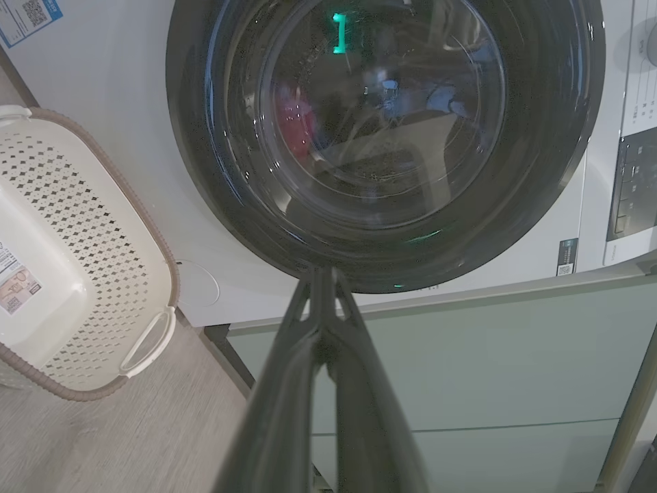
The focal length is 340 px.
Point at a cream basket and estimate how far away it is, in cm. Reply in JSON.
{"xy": [36, 276], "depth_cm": 44.2}
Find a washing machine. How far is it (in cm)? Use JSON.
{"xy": [426, 144], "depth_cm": 43.2}
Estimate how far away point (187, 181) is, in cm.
49.0
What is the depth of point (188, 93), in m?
0.388
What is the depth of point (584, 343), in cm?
57.5
